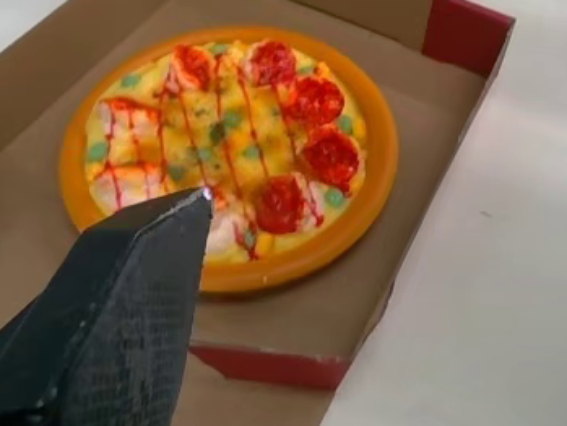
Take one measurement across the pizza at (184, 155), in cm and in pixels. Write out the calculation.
True span: about 13.4 cm
Opposite edges: (81, 162), (364, 145)
Span in the image = sqrt((364 - 81)^2 + (162 - 145)^2) = 284 px
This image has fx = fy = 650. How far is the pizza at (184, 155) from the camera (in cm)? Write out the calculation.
Depth = focal length * true span / span in the image = 650 * 13.4 / 284 = 30.7 cm
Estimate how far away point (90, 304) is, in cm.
6.4
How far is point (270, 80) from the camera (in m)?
0.34
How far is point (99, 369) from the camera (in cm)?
6.3
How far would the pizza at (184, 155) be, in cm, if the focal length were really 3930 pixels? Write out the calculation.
Depth = focal length * true span / span in the image = 3930 * 13.4 / 284 = 185.4 cm
